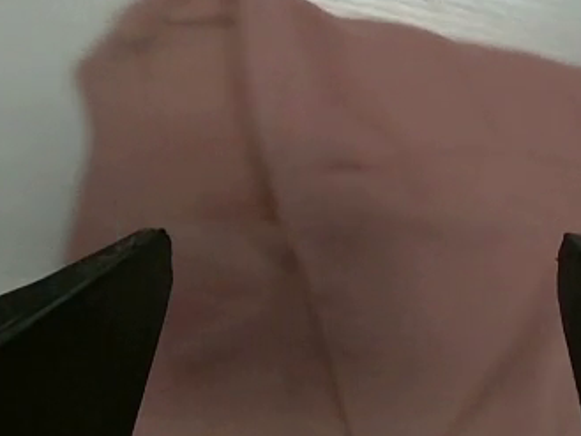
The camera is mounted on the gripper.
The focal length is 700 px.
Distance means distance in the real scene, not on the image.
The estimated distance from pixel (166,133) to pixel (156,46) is 3.1 cm.
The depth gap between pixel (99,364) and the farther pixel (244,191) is 14.3 cm.
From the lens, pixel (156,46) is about 25.2 cm away.
